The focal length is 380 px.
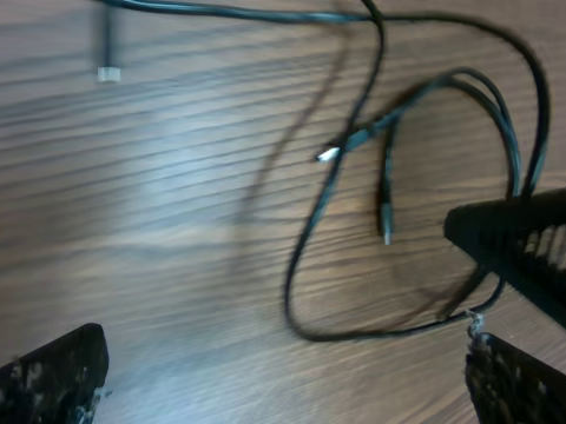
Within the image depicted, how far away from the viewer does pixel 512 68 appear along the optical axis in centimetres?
30.2

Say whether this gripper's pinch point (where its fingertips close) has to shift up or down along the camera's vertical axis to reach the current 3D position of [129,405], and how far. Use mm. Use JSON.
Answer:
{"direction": "down", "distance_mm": 66}

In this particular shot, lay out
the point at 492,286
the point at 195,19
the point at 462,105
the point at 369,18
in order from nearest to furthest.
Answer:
the point at 195,19 < the point at 369,18 < the point at 462,105 < the point at 492,286

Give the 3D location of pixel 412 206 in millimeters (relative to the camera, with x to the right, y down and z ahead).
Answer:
(91, -4, 267)

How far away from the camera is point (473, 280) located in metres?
0.298

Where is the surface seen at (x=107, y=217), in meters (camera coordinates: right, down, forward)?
(-0.085, 0.003, 0.189)

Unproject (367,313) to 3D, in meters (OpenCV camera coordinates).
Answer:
(0.057, 0.069, 0.257)

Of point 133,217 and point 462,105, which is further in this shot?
point 462,105

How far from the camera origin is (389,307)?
26.4cm

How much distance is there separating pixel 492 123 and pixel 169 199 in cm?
25.1

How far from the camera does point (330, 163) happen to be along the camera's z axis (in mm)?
238

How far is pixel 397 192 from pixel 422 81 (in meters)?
0.080

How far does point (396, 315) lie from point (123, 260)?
183 mm

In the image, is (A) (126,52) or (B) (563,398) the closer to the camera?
(B) (563,398)

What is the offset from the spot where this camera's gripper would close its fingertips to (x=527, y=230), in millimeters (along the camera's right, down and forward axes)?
(102, -26, 64)

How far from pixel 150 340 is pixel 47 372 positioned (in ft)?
0.441

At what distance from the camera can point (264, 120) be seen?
8.61 inches

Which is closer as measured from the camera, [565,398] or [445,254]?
[565,398]

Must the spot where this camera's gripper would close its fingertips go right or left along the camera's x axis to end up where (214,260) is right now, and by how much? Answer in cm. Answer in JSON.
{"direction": "left", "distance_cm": 3.9}

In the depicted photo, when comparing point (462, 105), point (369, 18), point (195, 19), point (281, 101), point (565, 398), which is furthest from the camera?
point (462, 105)

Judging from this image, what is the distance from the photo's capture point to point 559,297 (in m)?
0.147

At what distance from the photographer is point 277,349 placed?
23.1cm

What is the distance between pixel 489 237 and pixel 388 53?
0.144 m

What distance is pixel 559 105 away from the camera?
13.01 inches

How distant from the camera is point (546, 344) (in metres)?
0.344

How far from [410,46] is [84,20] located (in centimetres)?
19.8

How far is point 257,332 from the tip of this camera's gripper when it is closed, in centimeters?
13.6
